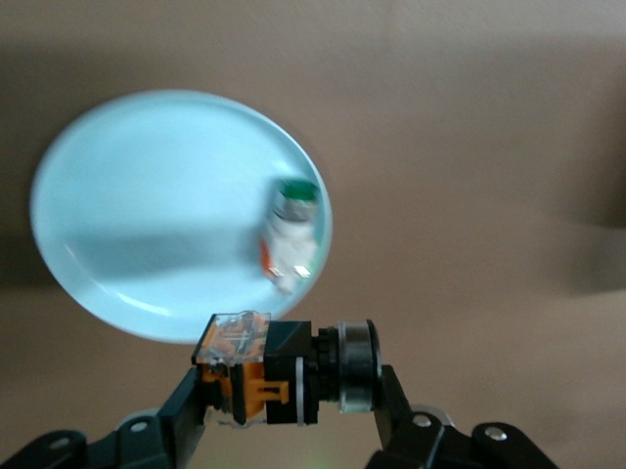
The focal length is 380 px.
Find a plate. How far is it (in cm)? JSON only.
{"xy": [153, 191], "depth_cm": 24.7}
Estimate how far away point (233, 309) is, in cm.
30.8
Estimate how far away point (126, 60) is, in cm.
21.0
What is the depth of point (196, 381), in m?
0.141
